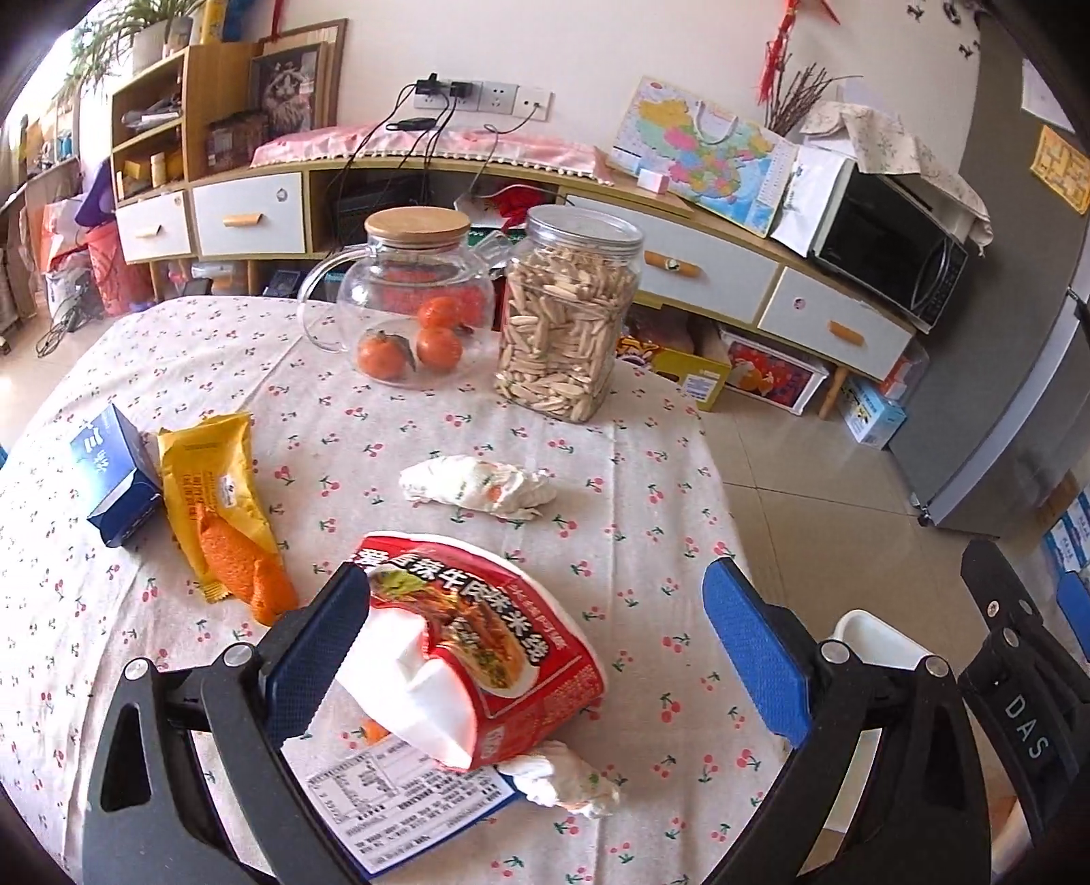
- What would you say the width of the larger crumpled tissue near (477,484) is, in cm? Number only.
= 3.0
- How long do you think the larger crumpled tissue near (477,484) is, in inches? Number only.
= 3.7
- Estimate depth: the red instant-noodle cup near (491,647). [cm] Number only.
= 14.4
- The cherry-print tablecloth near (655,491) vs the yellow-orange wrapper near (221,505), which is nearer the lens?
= yellow-orange wrapper
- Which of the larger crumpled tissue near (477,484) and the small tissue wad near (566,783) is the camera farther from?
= larger crumpled tissue
